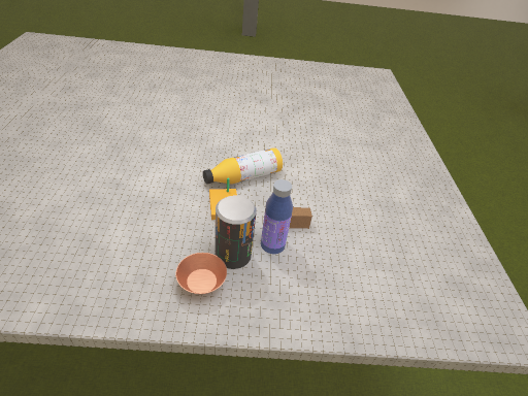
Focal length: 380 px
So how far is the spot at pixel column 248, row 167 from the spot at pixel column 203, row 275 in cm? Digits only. 27
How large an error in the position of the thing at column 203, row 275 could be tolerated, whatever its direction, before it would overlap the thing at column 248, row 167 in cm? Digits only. 19
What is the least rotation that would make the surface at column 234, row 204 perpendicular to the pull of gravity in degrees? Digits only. 0
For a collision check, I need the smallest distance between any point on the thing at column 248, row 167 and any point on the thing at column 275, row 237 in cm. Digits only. 15
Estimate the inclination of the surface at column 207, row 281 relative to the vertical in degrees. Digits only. 90
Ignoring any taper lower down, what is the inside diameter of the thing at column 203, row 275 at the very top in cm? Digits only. 8
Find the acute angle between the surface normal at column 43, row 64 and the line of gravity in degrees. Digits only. 0
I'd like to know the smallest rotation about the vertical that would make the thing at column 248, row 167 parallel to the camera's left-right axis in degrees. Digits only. 29
